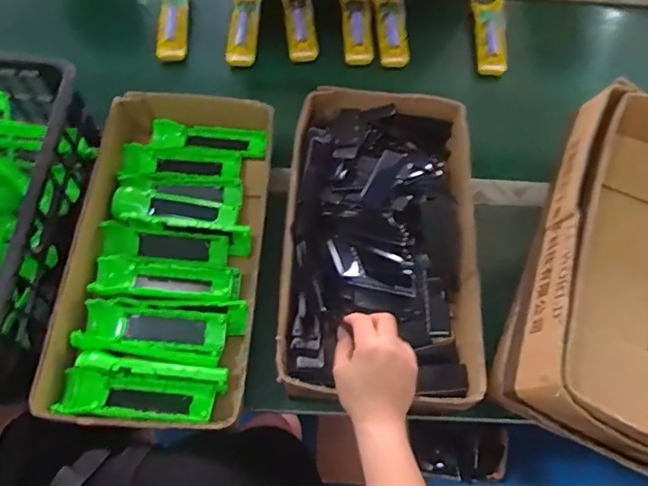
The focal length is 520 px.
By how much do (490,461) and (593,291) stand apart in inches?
30.45

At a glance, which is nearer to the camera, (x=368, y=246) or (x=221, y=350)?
(x=221, y=350)

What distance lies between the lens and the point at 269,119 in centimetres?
70.9

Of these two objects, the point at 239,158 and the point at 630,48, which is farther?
the point at 630,48

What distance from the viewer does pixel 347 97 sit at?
744mm

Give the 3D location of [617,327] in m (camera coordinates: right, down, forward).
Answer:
(0.322, 0.093, 0.572)

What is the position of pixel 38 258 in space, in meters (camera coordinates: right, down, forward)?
(-0.328, 0.018, 0.599)

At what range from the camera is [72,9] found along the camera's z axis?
1.047 metres

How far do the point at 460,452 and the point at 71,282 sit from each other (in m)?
0.982

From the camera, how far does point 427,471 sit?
123.7 cm

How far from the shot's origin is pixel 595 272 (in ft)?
2.027

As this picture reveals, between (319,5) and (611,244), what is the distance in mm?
594

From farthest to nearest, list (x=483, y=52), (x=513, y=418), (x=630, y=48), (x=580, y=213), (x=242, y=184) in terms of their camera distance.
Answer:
(x=630, y=48)
(x=483, y=52)
(x=242, y=184)
(x=513, y=418)
(x=580, y=213)

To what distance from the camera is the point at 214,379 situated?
577 millimetres

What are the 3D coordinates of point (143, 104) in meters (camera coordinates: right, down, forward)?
(-0.245, -0.187, 0.706)

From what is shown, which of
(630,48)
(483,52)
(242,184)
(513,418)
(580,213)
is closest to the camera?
(580,213)

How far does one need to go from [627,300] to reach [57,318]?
0.643 m

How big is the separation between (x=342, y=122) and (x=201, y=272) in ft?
0.980

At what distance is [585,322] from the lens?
0.539 m

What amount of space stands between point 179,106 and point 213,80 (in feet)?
0.510

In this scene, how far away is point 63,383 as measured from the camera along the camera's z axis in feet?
1.861

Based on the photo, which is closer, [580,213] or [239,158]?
[580,213]

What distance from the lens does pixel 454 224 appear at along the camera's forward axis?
0.710m
